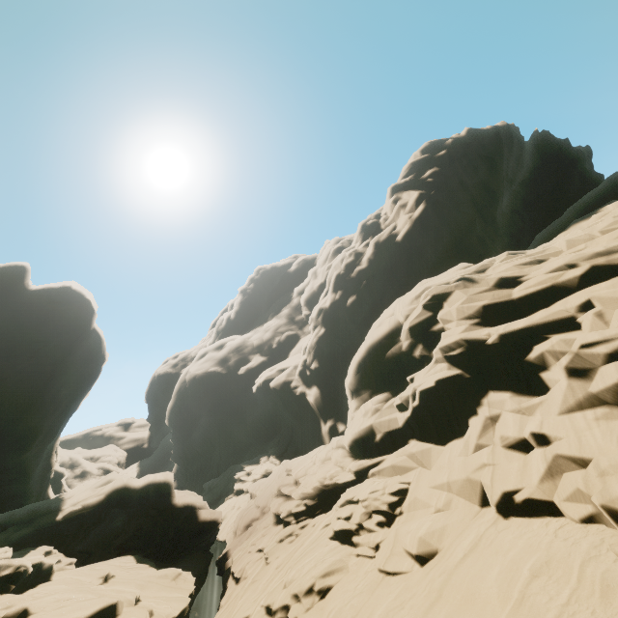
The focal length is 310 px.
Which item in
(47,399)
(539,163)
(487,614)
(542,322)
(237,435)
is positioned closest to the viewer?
(487,614)

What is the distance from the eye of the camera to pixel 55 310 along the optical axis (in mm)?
31172

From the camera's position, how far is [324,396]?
41781 millimetres

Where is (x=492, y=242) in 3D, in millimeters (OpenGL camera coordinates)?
(23757, 8542, -39906)

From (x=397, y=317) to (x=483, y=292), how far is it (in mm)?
6422

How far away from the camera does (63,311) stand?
31.6 m

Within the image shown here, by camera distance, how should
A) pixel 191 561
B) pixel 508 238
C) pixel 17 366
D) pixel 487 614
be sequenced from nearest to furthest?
pixel 487 614, pixel 191 561, pixel 17 366, pixel 508 238

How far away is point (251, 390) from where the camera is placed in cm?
5912

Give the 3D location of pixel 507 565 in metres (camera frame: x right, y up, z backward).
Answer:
(5.34, -6.90, -8.31)

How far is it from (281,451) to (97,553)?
90.1 ft

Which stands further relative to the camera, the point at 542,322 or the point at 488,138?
the point at 488,138

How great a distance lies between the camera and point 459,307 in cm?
1672

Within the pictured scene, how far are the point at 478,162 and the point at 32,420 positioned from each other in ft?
192

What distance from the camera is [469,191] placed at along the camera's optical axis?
4016 cm

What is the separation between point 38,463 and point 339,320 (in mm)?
37636

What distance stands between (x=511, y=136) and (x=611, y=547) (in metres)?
51.7

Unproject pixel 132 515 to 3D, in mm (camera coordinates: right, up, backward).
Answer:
(-12066, -14115, -21156)

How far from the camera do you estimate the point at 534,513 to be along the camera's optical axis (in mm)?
9953

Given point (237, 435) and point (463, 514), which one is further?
point (237, 435)

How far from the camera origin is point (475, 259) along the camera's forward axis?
35.7 metres

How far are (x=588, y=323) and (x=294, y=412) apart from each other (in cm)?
3976

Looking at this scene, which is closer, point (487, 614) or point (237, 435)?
point (487, 614)

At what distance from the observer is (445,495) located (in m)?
13.2
